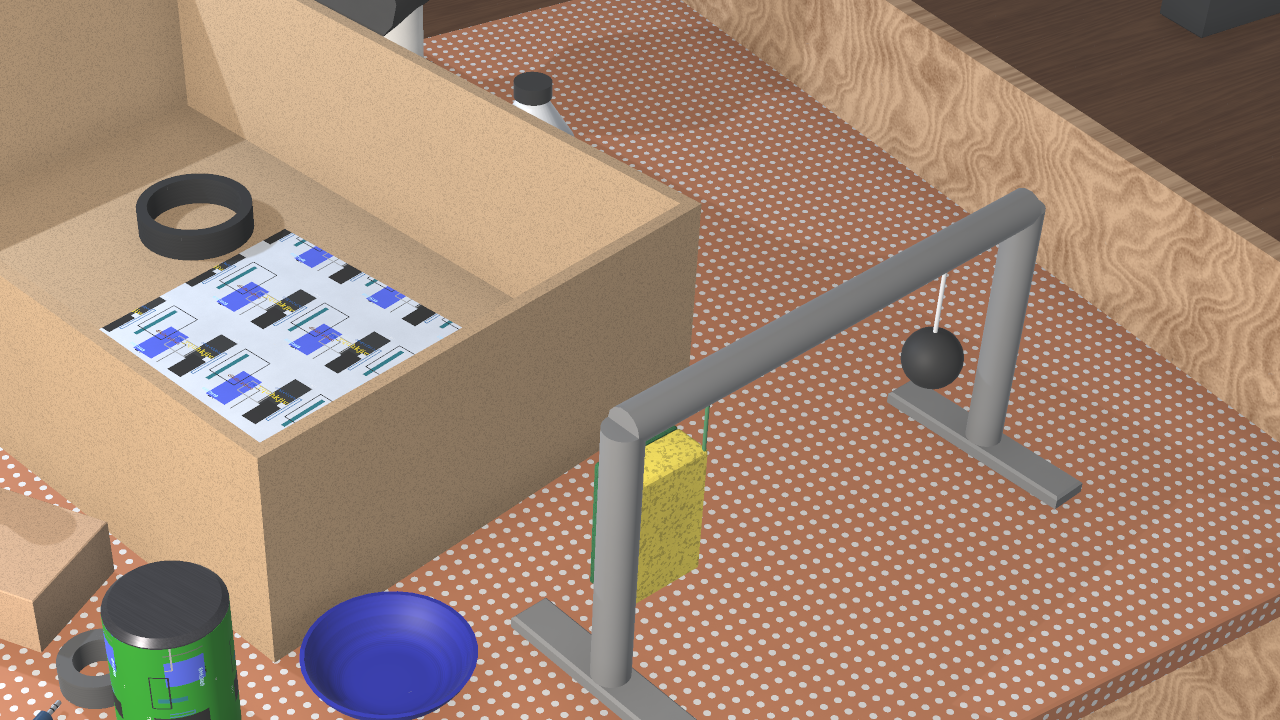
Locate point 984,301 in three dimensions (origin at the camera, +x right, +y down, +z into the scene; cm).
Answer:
(27.9, -4.7, 169.4)

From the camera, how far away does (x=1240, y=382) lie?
1580 mm

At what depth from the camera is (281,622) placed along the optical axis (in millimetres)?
1324

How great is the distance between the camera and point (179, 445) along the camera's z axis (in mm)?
1298

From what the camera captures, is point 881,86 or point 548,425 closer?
point 548,425

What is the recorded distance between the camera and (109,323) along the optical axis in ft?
5.291

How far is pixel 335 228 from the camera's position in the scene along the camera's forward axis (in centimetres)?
173.1

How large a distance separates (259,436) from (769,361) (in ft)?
1.437

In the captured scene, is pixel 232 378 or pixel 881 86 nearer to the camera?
pixel 232 378

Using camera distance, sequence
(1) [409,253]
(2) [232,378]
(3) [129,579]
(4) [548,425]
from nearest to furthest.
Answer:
(3) [129,579] → (4) [548,425] → (2) [232,378] → (1) [409,253]

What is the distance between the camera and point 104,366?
4.340ft

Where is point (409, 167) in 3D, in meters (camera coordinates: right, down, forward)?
(-0.186, -0.155, 1.684)

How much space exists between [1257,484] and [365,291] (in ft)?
2.287

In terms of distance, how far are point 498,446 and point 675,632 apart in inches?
6.91

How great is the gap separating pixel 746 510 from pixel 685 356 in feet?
0.460

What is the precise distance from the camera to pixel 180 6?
1815mm

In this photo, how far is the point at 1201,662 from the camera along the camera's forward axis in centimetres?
171.8
